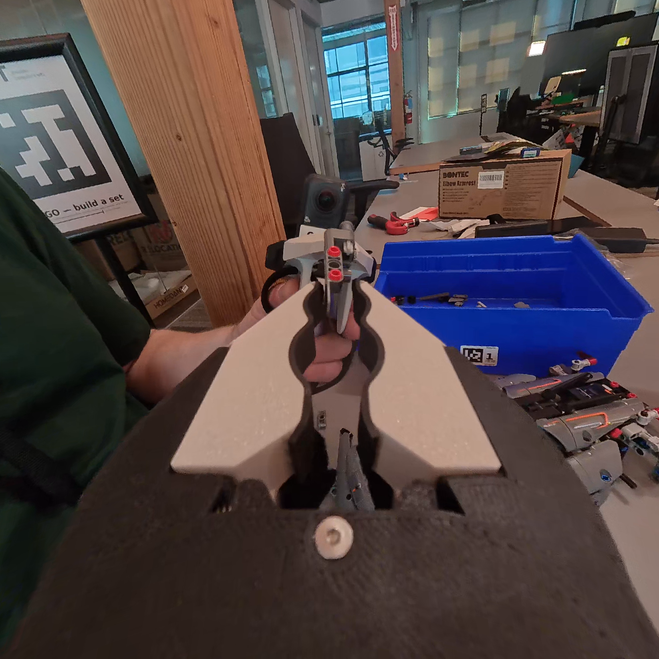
From where the picture was taken, the surface at (15, 571) is about 21.0 cm away.
Depth-wise, the surface at (0, 19) exceeds the surface at (595, 226) by 73.8 cm.
The range from the camera to the surface at (255, 81) is 363.8 cm.
Judging by eye, the surface at (568, 417) is 25.9 cm from the camera.
